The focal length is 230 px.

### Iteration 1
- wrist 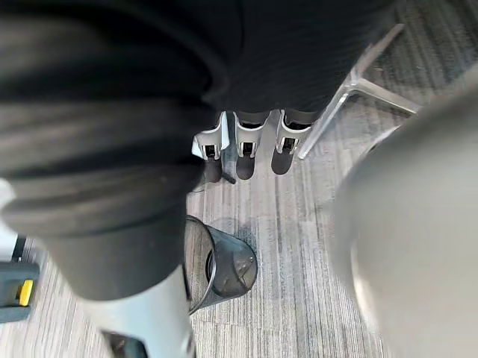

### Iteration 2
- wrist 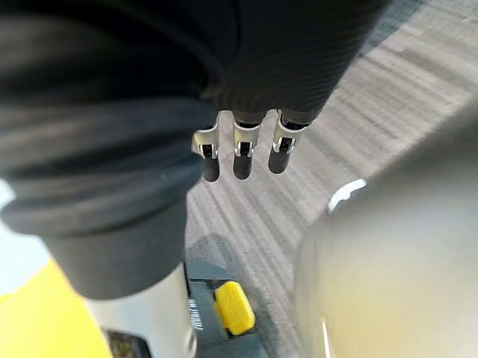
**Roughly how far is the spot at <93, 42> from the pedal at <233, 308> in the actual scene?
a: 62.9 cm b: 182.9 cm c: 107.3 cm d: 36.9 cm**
a

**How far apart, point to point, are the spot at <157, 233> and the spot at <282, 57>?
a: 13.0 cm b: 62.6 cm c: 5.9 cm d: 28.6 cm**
c

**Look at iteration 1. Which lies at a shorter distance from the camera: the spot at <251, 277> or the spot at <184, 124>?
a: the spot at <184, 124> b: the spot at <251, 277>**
a

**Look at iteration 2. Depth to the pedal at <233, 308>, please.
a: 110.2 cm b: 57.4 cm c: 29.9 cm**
b

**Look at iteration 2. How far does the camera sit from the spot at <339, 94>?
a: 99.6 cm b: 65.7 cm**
b

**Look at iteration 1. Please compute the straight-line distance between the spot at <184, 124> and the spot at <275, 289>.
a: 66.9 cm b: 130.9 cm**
a

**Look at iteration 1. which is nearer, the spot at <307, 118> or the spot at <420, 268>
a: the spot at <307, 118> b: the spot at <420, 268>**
a

